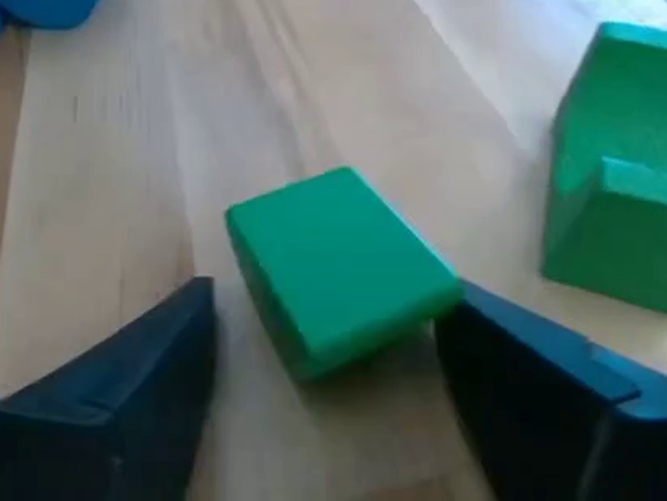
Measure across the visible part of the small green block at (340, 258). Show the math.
Real size ≈ 3.3 cm
Opposite edges: (302, 180), (383, 345)
Apparent size = sqrt((383 - 302)^2 + (345 - 180)^2) = 184 px
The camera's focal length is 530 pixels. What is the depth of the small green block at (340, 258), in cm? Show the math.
Distance from the camera = focal length * real size / apparent size = 530 * 3.3 / 184 = 9.5 cm
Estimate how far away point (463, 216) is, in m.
0.128
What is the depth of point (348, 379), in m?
0.103
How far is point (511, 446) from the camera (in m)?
0.078
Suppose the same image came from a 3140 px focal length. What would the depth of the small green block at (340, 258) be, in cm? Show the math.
Distance from the camera = focal length * real size / apparent size = 3140 * 3.3 / 184 = 56.3 cm
